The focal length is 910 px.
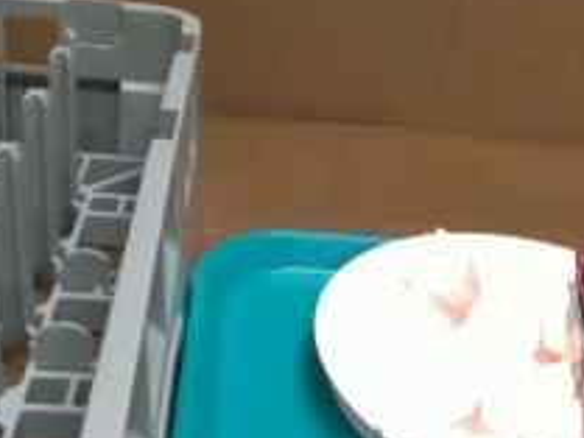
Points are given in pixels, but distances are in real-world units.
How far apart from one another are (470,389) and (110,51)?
25.2 cm

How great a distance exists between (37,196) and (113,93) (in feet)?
0.34

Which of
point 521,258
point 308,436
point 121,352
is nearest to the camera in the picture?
point 121,352

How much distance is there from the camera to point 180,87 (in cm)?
37.3

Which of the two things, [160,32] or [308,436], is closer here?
[308,436]

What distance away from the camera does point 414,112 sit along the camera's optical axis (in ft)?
2.06

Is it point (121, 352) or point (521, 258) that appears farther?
point (521, 258)

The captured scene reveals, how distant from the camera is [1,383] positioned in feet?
1.04

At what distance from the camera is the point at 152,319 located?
257mm

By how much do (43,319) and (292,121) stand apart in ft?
0.94

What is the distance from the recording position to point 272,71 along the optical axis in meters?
0.61

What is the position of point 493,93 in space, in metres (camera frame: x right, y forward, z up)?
(0.138, 0.624, 0.086)

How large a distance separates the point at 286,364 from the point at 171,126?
112 millimetres

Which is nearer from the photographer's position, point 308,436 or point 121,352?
point 121,352

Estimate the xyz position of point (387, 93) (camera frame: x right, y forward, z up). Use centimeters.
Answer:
(6.4, 61.9, 8.5)

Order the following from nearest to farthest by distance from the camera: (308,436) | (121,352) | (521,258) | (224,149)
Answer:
1. (121,352)
2. (308,436)
3. (521,258)
4. (224,149)

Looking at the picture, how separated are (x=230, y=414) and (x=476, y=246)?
6.38 inches

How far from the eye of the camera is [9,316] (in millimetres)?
365

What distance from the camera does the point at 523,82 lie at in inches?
24.48

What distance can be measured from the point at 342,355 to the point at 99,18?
0.728 feet

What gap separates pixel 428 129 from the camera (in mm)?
633

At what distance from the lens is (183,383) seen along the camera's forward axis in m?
0.35

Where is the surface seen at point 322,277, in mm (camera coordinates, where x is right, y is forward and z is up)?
(15, 446, -29)
